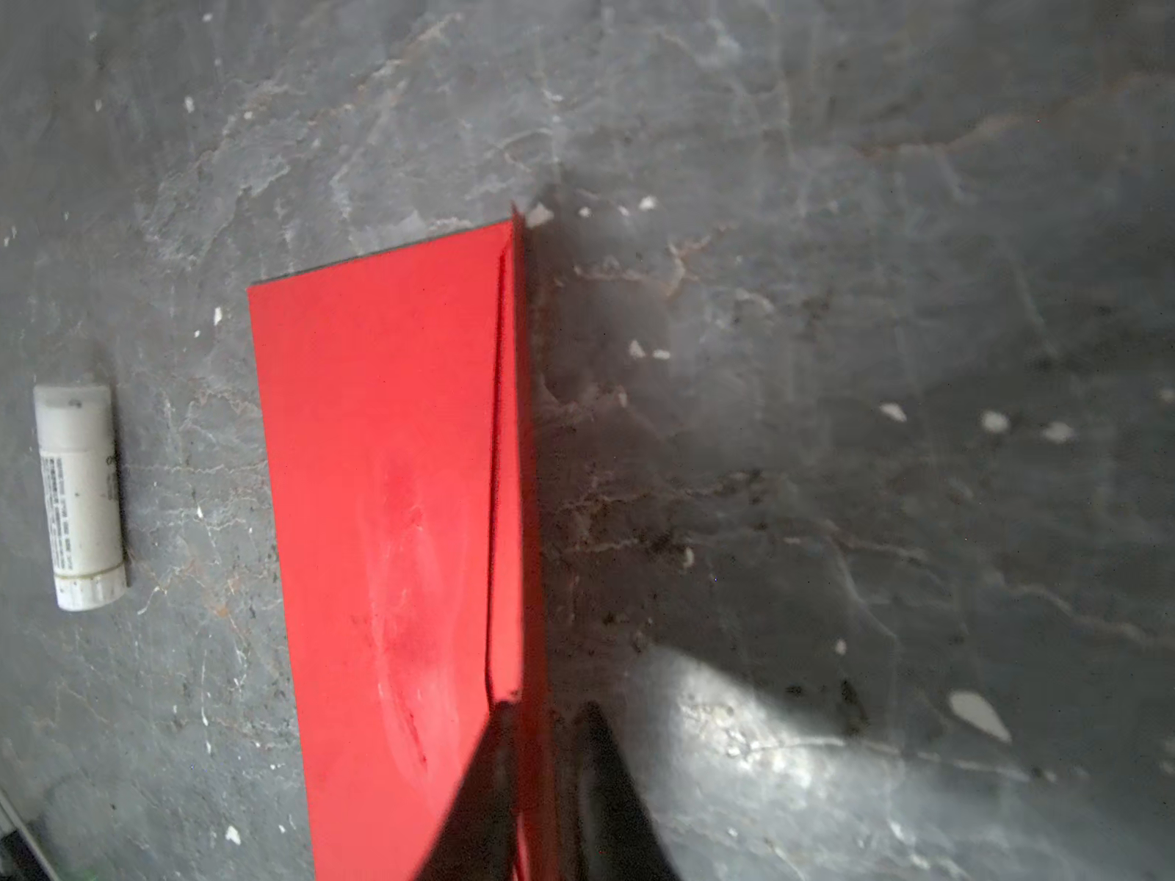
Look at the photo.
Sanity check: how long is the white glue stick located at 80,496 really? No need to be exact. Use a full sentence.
The span of the white glue stick located at 80,496 along its longest direction is 10 cm.
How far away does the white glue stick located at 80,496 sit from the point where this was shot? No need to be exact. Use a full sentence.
The camera depth at the white glue stick located at 80,496 is 22 cm.
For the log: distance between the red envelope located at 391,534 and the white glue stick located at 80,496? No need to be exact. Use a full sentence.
The 3D distance between the red envelope located at 391,534 and the white glue stick located at 80,496 comes to 18 cm.
